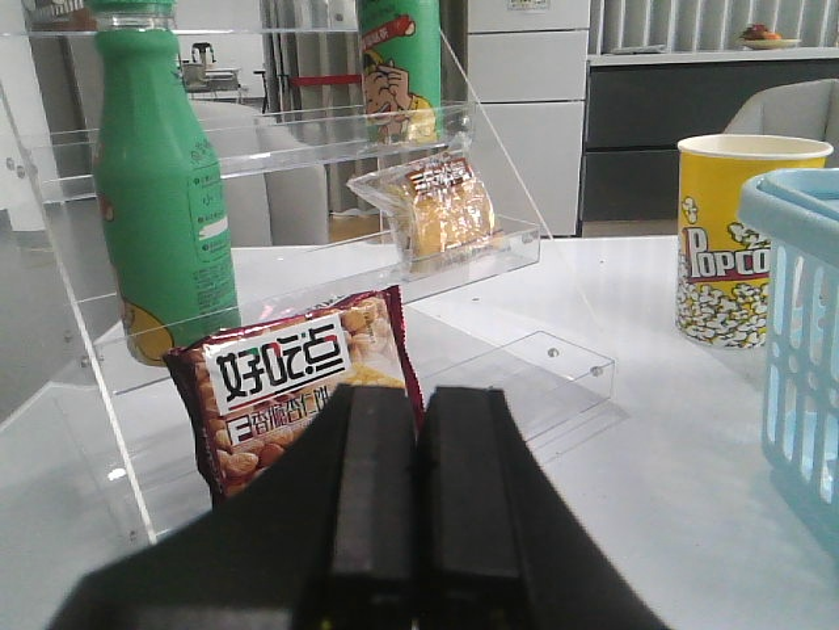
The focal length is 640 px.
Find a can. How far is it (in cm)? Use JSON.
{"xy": [400, 72], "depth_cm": 50.5}
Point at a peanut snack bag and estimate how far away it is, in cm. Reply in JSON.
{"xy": [295, 381], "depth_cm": 35.7}
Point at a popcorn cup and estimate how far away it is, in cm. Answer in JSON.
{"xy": [734, 236], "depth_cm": 54.6}
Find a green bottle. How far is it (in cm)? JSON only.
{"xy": [164, 211], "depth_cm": 34.1}
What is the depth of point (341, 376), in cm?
37.3
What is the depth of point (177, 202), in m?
0.342
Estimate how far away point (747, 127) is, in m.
1.594
